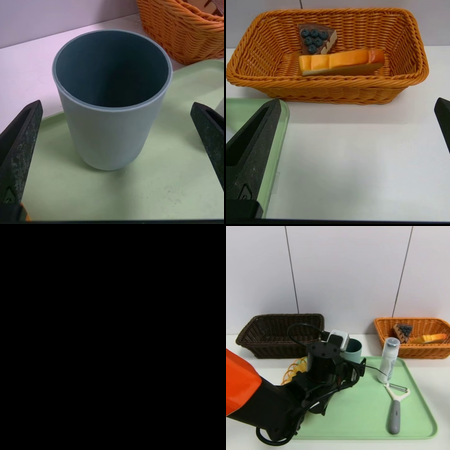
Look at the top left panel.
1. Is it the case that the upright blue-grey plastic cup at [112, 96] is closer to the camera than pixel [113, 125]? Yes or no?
no
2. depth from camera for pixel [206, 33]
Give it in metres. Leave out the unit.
0.21
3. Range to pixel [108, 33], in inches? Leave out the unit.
6
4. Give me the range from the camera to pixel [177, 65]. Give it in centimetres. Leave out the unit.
29
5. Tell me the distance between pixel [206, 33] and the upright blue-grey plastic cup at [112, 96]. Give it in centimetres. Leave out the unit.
12
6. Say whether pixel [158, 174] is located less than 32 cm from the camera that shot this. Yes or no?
yes
